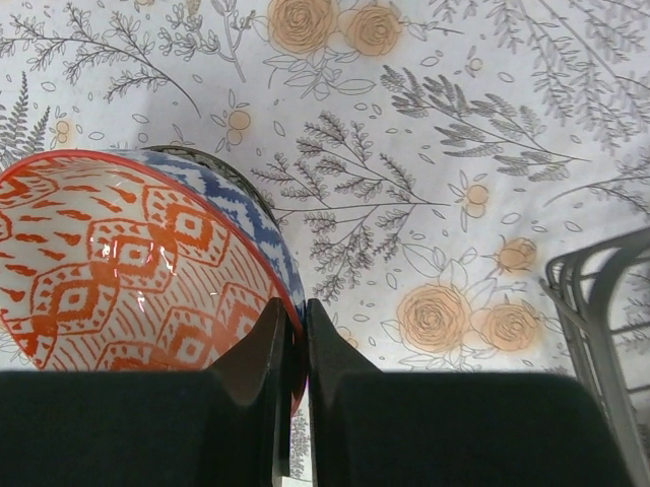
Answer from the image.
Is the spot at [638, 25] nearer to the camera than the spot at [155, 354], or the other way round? spot at [155, 354]
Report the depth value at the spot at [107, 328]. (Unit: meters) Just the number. 0.169
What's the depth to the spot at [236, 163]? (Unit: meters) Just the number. 0.253
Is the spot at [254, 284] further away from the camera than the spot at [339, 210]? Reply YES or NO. NO
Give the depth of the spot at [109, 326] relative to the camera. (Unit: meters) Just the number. 0.169
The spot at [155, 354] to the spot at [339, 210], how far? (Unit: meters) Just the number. 0.125
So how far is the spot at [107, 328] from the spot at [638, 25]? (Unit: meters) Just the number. 0.282
